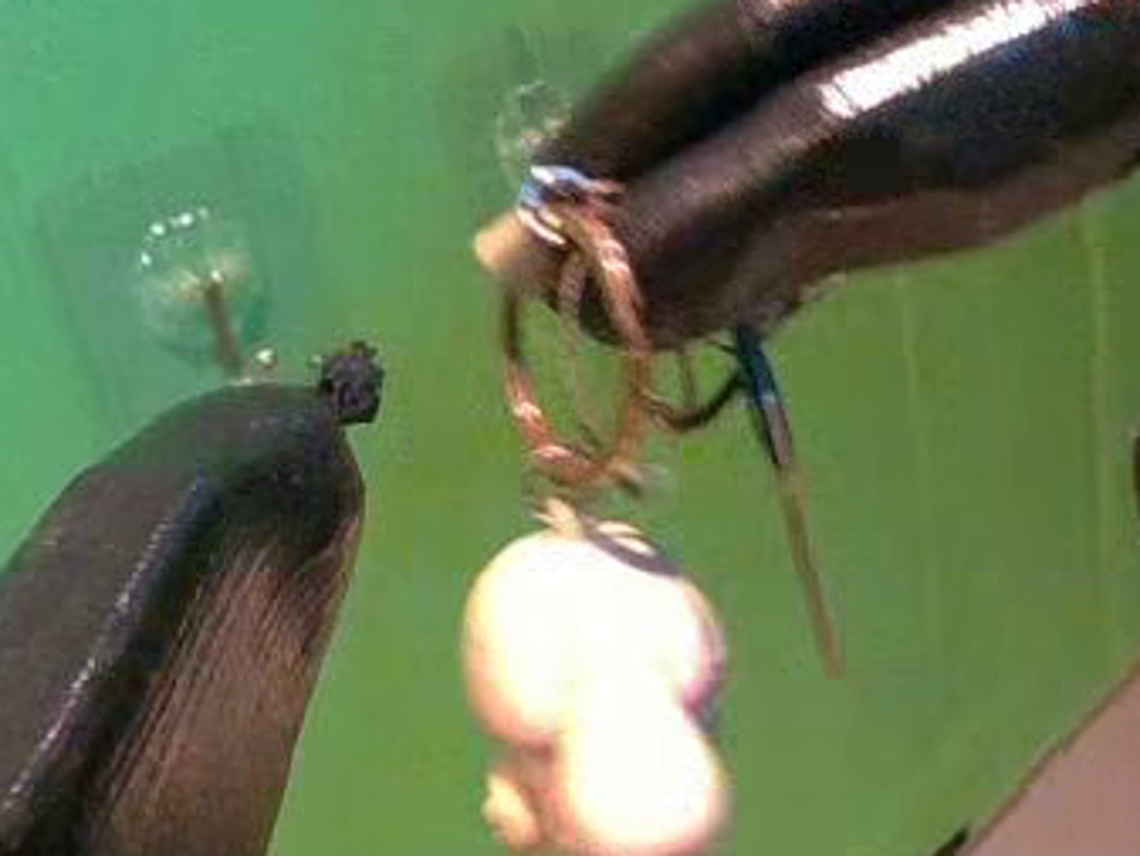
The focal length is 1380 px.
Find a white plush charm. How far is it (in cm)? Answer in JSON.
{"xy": [597, 654], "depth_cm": 13.7}
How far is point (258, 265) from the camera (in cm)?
27.7
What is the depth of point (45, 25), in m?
0.242
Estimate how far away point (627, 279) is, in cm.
12.9
